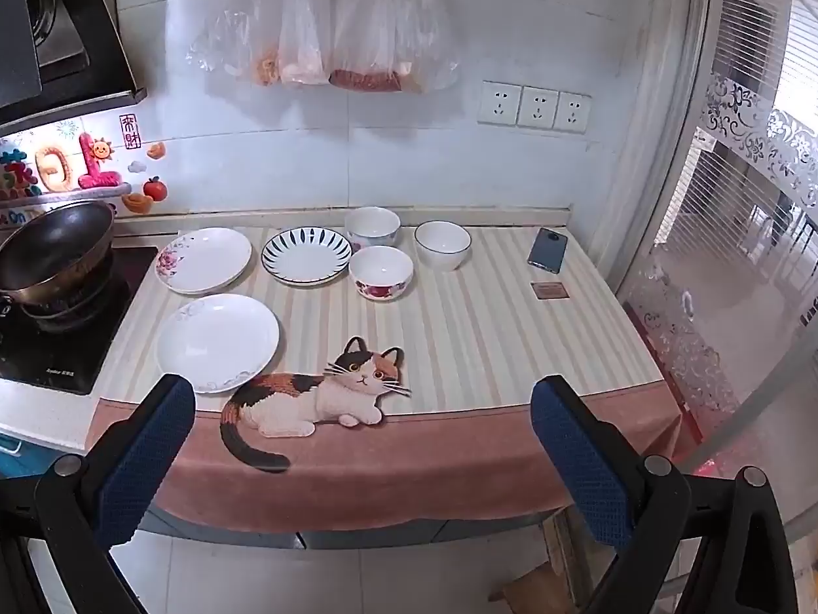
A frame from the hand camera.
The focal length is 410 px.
In this photo, the way the phone must go, left or right, to reach the plain white plate located at (x=217, y=342) is left.
Relative to the rose-patterned plate located at (x=205, y=259), the small brown card is on the right in the image.
Which way the white bowl located at (x=371, y=227) moves to reach the phone, left or right in the image: right.
If the rose-patterned bowl located at (x=381, y=272) were picked up and set down at the plain white plate located at (x=217, y=342), it would have traveled across the image to the left.
camera-frame move from the rose-patterned bowl located at (x=381, y=272) to the blue-rayed plate located at (x=307, y=255): 6 in to the left, 1 in up and 3 in forward
Carrying the white bowl located at (x=371, y=227) to the black wok means a horizontal move to the left in the frame.
In this photo, the way the plain white plate located at (x=217, y=342) must go, left or right, to reach the blue-rimmed bowl located at (x=442, y=243) is right.
